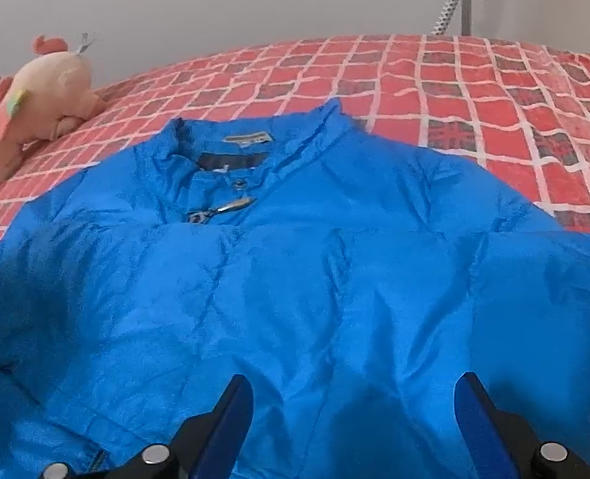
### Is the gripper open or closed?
The gripper is open.

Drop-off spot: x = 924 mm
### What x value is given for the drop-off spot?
The x value given for the drop-off spot is 924 mm.

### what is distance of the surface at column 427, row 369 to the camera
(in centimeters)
Close to 15.1 centimetres.

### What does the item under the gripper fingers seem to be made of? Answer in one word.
Fabric

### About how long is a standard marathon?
A standard marathon is about 42.2 kilometres long.

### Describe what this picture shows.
A blue jacket is laid out on a red and white checked cover, with a pink plush toy at the upper left and two dark gripper fingers at the bottom edge.

